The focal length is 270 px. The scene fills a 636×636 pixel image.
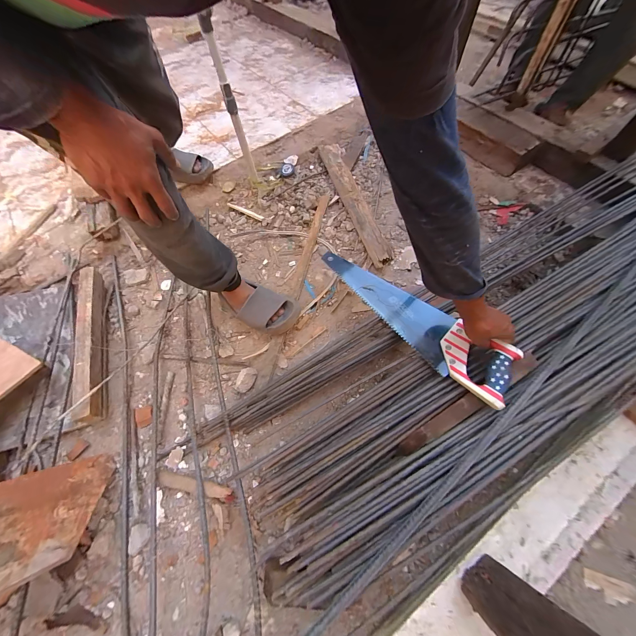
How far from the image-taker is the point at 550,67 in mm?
1002

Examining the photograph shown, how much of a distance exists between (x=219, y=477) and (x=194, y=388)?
22.7 cm

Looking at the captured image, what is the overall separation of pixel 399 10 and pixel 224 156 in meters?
1.102

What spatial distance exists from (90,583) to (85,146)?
78.9cm

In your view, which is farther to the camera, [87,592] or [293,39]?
[293,39]

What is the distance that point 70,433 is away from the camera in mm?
680

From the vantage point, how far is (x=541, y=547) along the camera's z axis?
18.69 inches

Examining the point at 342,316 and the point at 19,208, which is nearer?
the point at 342,316

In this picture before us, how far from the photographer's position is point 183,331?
789 mm

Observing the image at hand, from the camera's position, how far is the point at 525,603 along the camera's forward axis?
339 millimetres

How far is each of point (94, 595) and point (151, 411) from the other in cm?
34.7

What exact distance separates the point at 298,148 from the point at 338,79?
0.523 metres

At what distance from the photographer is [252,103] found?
123.5 centimetres

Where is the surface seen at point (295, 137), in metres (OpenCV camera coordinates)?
(-0.094, -0.754, 1.130)

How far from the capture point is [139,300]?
0.858 meters

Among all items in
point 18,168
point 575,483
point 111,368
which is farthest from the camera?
point 18,168

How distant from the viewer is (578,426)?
2.097 feet

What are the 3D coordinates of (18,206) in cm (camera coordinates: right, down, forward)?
(-112.5, -41.8, 101.3)

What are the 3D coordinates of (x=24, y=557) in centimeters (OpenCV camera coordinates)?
(-46.5, 38.0, 42.9)

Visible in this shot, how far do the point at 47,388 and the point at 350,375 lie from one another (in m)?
0.768

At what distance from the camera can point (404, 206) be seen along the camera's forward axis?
13.33 inches

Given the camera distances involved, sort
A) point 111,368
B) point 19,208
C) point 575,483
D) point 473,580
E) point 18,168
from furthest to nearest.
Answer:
point 18,168
point 19,208
point 111,368
point 575,483
point 473,580

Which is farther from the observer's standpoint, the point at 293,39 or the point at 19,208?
the point at 293,39
